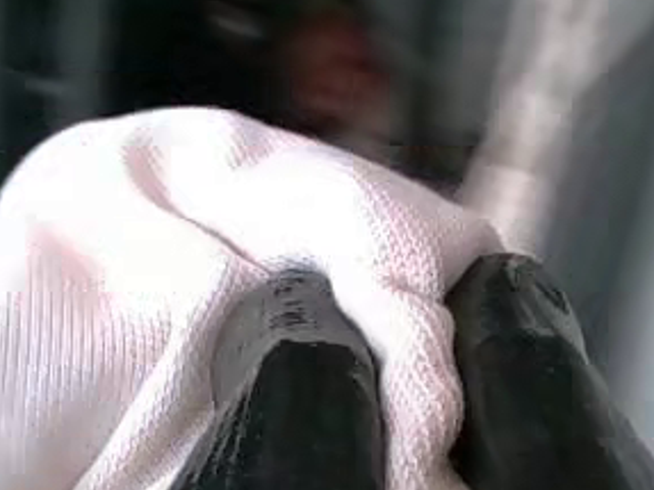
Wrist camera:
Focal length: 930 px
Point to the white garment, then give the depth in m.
(46, 459), 0.091m
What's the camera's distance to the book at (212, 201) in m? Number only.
not in view
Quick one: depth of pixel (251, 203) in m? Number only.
0.101
